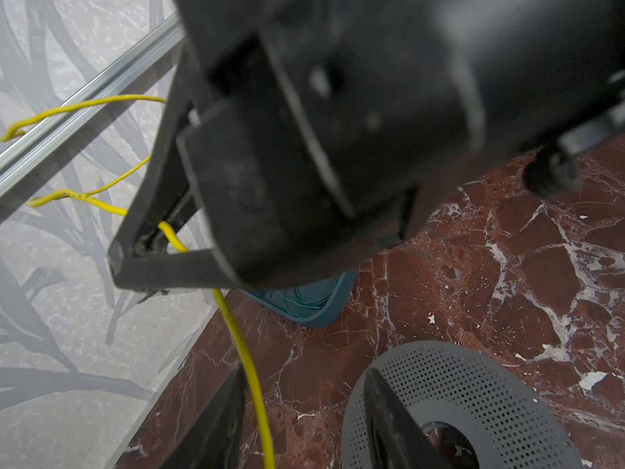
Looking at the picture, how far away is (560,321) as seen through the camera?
0.322 metres

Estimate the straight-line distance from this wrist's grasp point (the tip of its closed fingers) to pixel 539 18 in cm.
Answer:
10.5

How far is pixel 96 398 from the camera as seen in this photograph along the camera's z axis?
0.457 m

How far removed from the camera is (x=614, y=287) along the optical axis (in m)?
0.319

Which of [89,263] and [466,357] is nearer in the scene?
[466,357]

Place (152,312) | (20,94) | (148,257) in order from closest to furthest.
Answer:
(148,257), (20,94), (152,312)

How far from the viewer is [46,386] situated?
1.317 ft

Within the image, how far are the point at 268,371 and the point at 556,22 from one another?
47.9cm

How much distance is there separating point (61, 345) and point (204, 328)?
0.231 meters

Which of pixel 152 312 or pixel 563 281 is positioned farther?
pixel 152 312

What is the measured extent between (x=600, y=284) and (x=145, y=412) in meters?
0.737

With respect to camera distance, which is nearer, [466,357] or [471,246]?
[466,357]

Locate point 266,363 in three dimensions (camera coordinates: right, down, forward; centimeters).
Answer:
(-7.8, 20.5, 44.7)

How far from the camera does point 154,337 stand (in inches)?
20.31

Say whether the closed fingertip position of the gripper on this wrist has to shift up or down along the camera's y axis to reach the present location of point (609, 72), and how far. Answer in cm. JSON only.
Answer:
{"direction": "up", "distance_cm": 7.7}

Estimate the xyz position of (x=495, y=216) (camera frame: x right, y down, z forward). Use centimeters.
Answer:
(28.9, -2.7, 42.6)

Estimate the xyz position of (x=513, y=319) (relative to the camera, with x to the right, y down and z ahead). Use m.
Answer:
(0.254, 0.100, 0.342)

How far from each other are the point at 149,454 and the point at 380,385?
22.15 inches

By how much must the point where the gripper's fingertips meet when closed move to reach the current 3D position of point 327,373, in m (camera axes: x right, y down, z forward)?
(0.025, 0.144, 0.304)

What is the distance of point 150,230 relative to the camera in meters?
0.089

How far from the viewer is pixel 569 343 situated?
0.308 metres

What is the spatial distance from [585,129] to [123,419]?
27.87 inches

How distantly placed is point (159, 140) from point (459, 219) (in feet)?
1.545

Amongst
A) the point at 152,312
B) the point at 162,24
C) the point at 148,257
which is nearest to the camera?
the point at 148,257

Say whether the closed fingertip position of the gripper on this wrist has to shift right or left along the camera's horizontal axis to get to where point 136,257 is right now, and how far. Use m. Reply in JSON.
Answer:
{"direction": "left", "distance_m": 0.055}

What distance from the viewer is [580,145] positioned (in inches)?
2.21

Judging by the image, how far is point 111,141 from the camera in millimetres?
410
